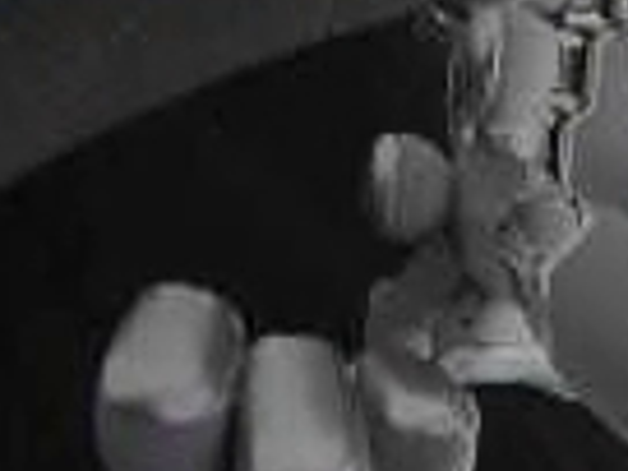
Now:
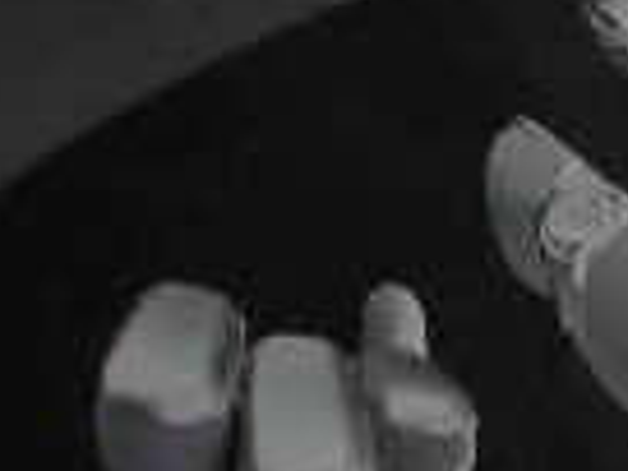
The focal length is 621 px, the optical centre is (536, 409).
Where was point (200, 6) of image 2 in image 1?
[30, 104]
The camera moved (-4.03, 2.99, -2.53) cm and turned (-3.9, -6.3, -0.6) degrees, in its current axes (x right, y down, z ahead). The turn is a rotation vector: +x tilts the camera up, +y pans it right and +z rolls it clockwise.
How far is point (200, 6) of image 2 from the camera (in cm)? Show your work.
Match in image 1: (30, 104)
Lens distortion: too large to triangulate
Estimated depth ≈ 25.8 cm
